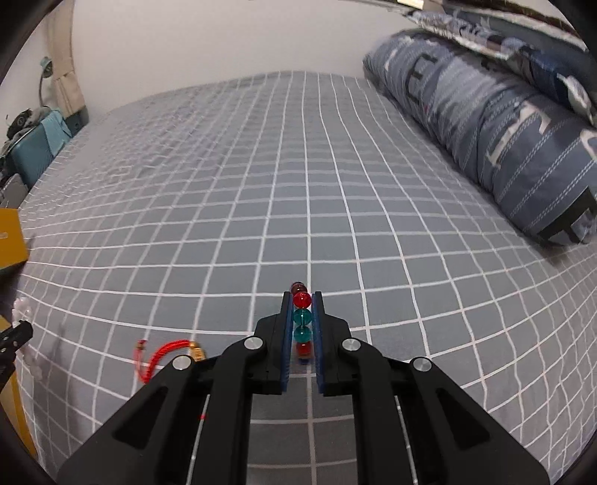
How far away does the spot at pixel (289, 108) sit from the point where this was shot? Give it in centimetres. 56
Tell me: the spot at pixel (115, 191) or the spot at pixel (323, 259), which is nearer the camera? spot at pixel (323, 259)
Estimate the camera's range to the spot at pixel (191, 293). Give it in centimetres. 20
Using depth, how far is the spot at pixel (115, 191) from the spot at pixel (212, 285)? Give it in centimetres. 35
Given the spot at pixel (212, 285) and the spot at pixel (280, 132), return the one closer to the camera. spot at pixel (212, 285)
